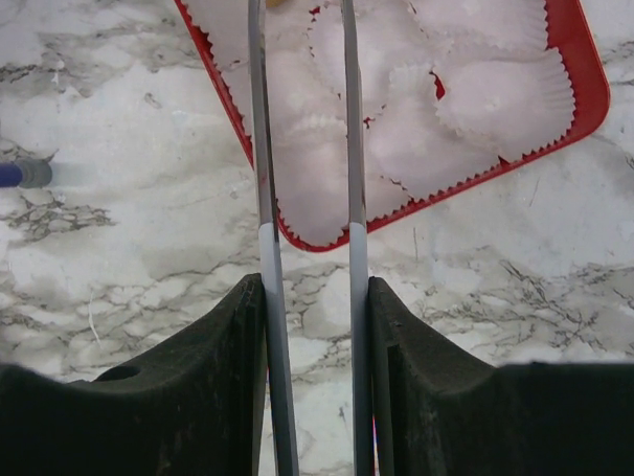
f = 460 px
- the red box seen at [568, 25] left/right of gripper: right
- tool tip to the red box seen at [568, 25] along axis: 152 mm
